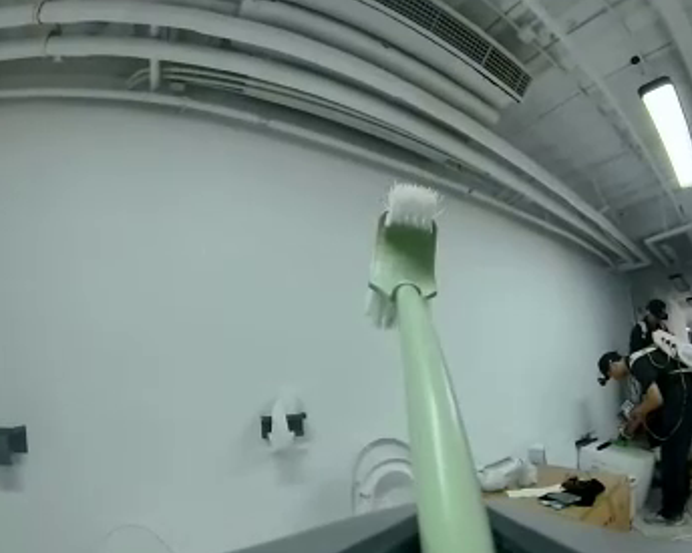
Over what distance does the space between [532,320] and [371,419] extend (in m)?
1.52

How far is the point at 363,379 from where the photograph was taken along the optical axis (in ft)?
4.54

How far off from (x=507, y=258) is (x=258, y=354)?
1.86m

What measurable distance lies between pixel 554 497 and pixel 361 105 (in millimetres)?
2009

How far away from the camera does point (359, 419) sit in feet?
4.27

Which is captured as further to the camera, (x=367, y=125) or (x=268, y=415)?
(x=367, y=125)

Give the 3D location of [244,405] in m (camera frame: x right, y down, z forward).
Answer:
(-0.426, 0.485, 1.175)

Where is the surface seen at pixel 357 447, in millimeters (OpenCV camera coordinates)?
(13, 761, 1250)

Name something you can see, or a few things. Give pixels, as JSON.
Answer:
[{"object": "handle", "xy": [447, 503]}]

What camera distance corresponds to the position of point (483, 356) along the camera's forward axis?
1.69 metres

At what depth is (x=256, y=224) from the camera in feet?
4.82

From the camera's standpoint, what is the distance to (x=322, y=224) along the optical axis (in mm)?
1599

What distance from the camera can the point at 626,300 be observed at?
3.14 m

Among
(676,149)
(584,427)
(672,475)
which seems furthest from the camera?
(584,427)

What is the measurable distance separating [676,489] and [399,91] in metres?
2.87

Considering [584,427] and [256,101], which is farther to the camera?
[584,427]

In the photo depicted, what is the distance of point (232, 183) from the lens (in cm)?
149.3

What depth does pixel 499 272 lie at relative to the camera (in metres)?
2.02
